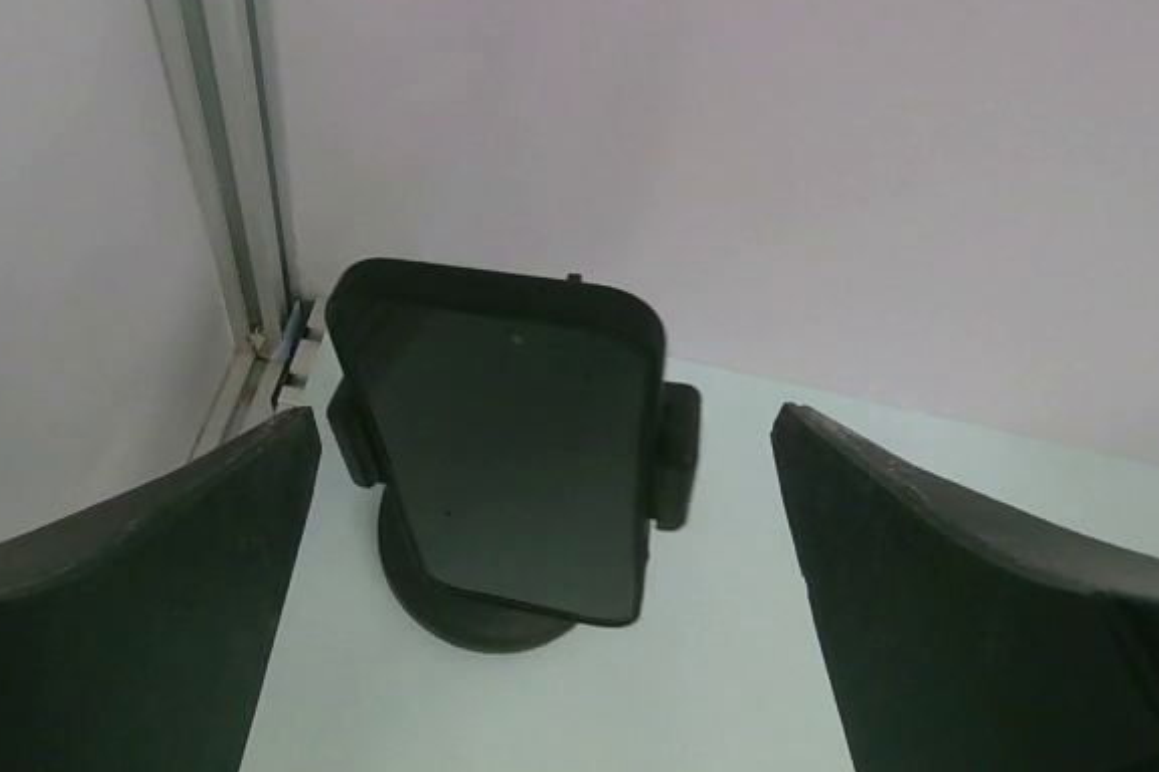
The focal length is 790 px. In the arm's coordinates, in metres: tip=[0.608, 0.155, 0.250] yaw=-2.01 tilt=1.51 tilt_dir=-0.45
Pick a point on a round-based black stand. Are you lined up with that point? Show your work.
Round-based black stand: at (469, 622)
Going straight down, the gripper lands at: (457, 670)
Offset right in the image ≈ 0.003 m
Offset up in the image ≈ 0.017 m
Image right, in the arm's axes = (cos(yaw), sin(yaw)) = (cos(-2.01), sin(-2.01)) = (-0.425, -0.905)
Image up, in the arm's axes = (-sin(yaw), cos(yaw)) = (0.905, -0.425)
Move = offset right × image right + offset up × image up = 0.003 × (-0.425, -0.905) + 0.017 × (0.905, -0.425) = (0.014, -0.010) m
Goal = tip + move = (0.608, 0.155) + (0.014, -0.010) = (0.622, 0.145) m
Length of the move = √(0.014² + (-0.010)²) = 0.017 m
Lined up (within 0.02 m)? 0.017 < 0.02, so yes
